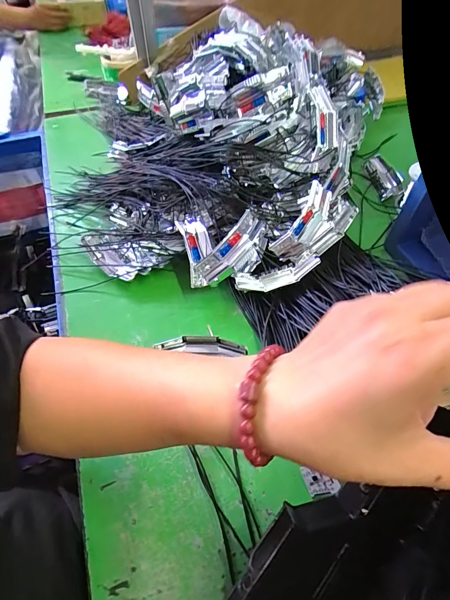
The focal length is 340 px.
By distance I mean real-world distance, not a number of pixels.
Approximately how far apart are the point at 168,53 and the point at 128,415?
2.453 ft

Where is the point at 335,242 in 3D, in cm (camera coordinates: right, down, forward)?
(13.9, -7.2, 42.9)

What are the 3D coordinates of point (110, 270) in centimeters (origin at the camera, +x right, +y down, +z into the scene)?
(-15.0, -3.9, 44.6)

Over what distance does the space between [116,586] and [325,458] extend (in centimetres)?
23.0

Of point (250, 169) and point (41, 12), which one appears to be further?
point (41, 12)

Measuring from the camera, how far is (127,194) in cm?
48.7

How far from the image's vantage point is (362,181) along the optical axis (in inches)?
22.70

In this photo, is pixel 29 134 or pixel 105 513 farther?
pixel 29 134

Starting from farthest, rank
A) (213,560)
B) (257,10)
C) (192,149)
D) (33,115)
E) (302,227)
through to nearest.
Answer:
(33,115) > (257,10) > (192,149) > (302,227) > (213,560)

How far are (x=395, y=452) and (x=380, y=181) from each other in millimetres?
532

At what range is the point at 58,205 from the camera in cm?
54.1

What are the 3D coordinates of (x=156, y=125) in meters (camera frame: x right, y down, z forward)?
(-0.117, -0.300, 0.589)

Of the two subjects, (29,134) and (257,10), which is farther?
(29,134)

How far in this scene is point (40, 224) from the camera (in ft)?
2.85

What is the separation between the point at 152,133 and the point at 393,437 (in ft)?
1.94

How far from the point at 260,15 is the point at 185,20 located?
24.8 centimetres

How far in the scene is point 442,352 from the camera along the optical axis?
0.14 metres

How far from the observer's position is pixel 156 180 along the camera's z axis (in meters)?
0.48

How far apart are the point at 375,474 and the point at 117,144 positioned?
598 millimetres

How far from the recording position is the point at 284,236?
1.320 feet

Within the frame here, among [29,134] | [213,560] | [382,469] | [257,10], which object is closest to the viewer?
[382,469]

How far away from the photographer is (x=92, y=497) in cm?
30.4

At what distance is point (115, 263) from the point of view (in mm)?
454
